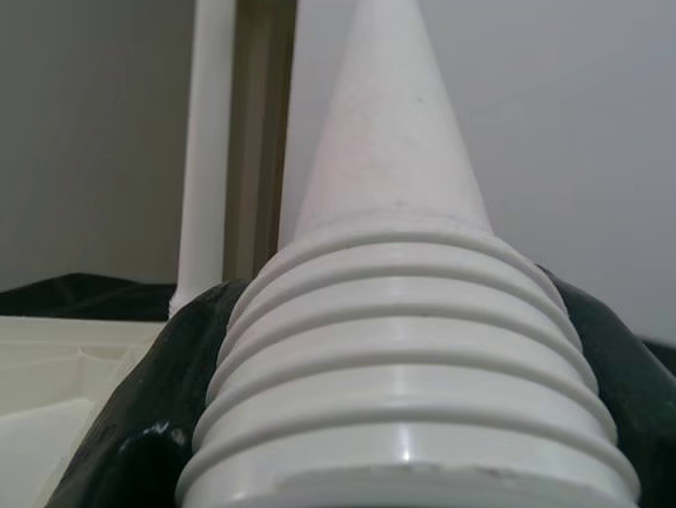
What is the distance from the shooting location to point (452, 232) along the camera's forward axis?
0.202 ft

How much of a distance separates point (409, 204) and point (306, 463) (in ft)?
0.121

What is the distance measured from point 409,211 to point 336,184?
0.51 inches

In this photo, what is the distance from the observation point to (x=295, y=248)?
6.6 centimetres

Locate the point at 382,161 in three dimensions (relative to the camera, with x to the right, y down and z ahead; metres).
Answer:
(0.007, -0.014, 0.074)

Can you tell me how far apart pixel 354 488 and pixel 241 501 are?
13 millimetres

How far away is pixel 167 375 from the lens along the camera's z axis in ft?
0.214

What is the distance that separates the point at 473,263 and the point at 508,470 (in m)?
0.024

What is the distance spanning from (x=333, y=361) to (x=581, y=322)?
40 mm

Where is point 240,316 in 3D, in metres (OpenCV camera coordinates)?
(-0.015, 0.009, 0.071)

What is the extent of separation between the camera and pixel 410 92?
88 millimetres

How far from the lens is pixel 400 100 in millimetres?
86

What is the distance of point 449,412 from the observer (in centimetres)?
5.4

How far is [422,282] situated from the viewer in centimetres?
5.8

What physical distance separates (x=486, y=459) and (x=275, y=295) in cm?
3.1

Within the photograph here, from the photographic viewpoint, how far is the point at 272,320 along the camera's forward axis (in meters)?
0.061

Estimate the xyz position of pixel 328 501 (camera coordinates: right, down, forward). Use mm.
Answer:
(-1, 26, 50)

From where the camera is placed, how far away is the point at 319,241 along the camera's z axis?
0.063 metres
